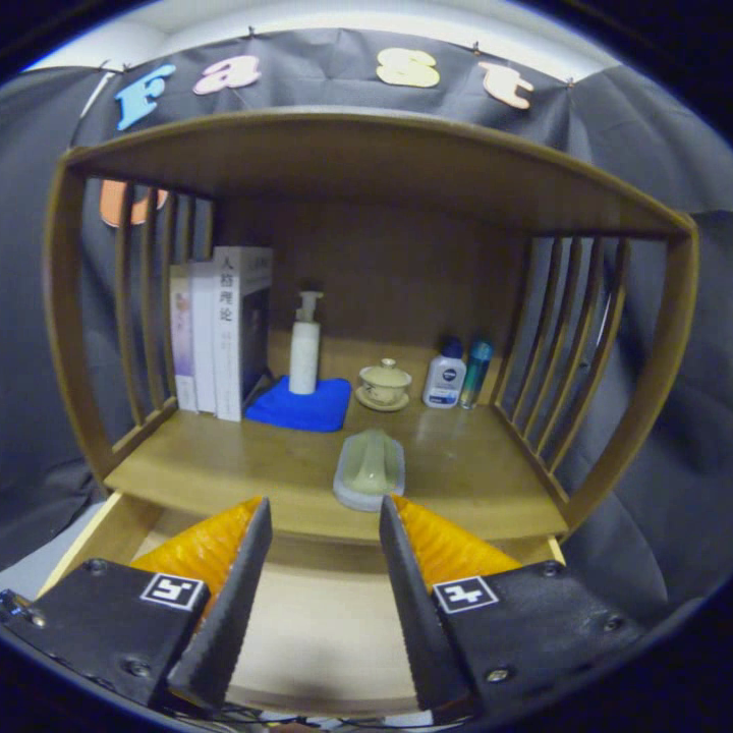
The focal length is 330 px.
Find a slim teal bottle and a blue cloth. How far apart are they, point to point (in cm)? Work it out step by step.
Slim teal bottle: pixel (477, 359), depth ~ 51.4 cm
Blue cloth: pixel (311, 413), depth ~ 45.7 cm
Gap across the image ~ 28.8 cm
Depth gap = 51.4 - 45.7 = 5.7 cm
Straight-line distance = sqrt(gap across the image**2 + depth gap**2) = sqrt(28.8**2 + 5.7**2) = 29.4 cm
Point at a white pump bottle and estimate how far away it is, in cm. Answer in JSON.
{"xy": [306, 332], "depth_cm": 50.2}
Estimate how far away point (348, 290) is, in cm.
51.6
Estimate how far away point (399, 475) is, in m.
0.33
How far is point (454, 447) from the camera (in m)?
0.43
